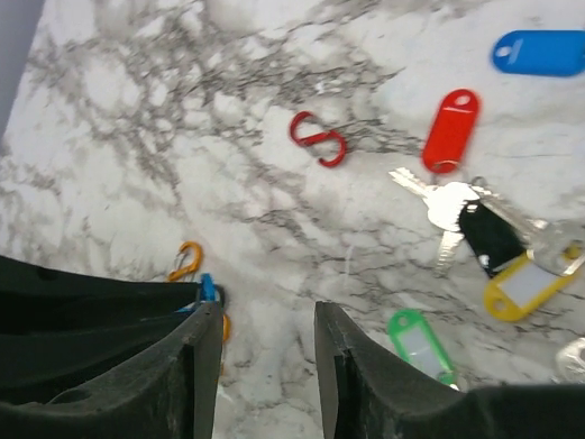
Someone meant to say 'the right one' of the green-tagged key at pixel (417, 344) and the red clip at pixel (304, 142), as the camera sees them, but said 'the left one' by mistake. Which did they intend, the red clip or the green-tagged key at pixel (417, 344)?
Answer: the green-tagged key
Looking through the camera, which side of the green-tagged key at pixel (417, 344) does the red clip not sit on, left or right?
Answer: right
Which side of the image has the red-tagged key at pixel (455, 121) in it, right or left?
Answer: right
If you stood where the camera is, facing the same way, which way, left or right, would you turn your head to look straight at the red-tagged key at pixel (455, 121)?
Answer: right
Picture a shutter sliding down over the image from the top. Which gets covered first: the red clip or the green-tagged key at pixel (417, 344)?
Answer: the red clip
